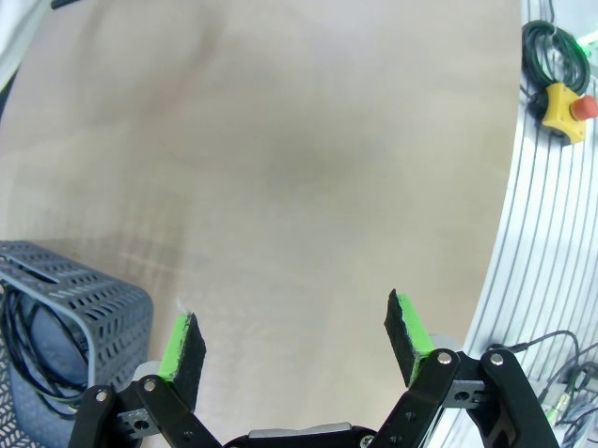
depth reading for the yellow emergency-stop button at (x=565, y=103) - 39.2 cm
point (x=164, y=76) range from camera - 30.2 cm
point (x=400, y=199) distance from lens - 30.4 cm
